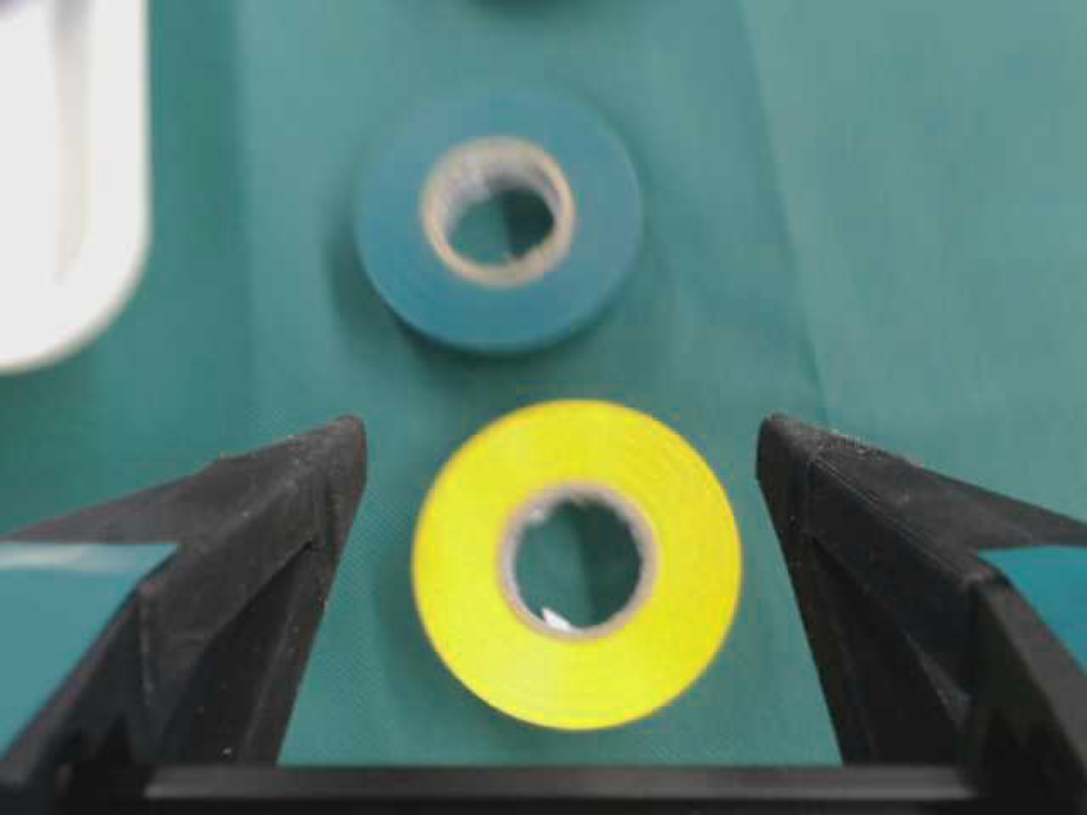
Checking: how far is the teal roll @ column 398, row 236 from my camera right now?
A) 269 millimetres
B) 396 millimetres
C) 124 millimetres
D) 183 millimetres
A
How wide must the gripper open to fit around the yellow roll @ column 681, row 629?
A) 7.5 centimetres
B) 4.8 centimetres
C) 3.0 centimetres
A
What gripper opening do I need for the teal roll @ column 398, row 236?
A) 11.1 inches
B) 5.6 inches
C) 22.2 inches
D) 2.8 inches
D
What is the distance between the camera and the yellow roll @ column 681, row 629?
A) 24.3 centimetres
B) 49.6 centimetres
A
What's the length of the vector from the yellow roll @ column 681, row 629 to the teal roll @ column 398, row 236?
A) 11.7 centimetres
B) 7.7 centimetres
A
